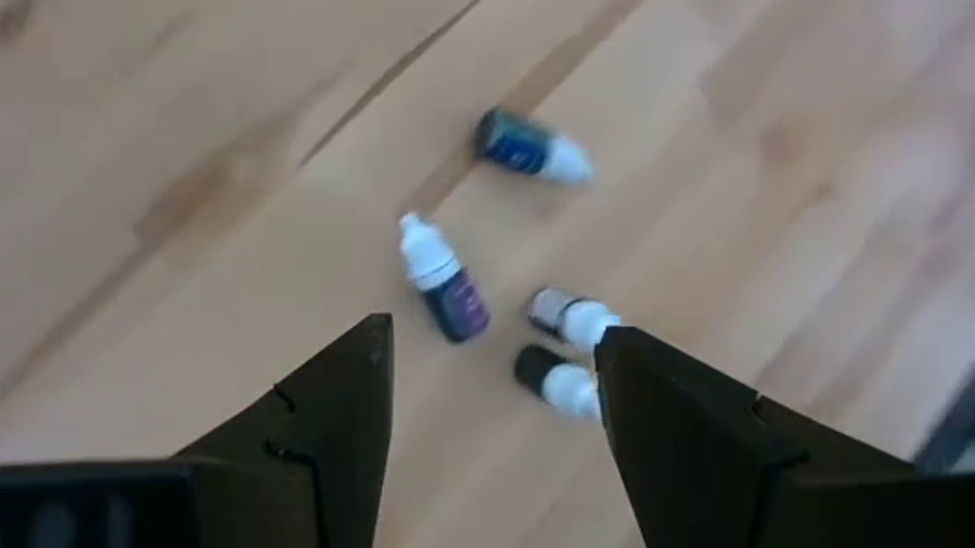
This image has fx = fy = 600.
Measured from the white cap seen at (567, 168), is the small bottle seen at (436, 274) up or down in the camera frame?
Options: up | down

down

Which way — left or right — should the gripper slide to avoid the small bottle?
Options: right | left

right

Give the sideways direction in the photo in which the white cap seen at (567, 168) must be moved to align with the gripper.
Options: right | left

left

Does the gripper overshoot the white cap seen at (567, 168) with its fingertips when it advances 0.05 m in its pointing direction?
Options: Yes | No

No

